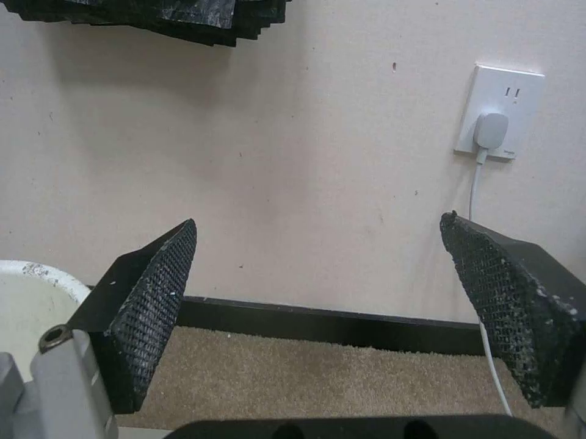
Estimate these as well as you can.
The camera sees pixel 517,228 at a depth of 49.9 centimetres.
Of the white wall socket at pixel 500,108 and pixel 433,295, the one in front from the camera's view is the white wall socket at pixel 500,108.
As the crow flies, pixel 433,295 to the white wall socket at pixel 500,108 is 27.0 centimetres.
